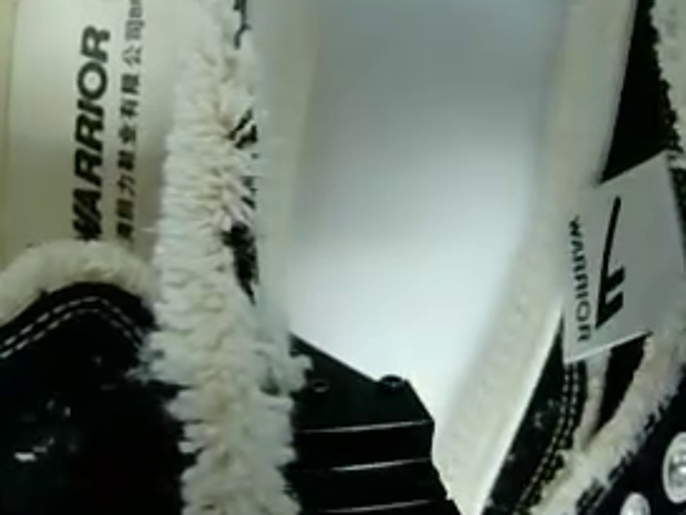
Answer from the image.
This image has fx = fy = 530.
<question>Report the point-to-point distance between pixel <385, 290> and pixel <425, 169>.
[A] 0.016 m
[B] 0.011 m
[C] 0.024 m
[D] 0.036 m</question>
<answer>D</answer>
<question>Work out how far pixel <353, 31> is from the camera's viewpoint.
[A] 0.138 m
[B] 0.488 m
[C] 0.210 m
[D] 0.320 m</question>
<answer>A</answer>
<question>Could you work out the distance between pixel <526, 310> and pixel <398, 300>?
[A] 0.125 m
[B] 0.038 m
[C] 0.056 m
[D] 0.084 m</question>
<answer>B</answer>
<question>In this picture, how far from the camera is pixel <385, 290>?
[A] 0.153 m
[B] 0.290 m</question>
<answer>A</answer>
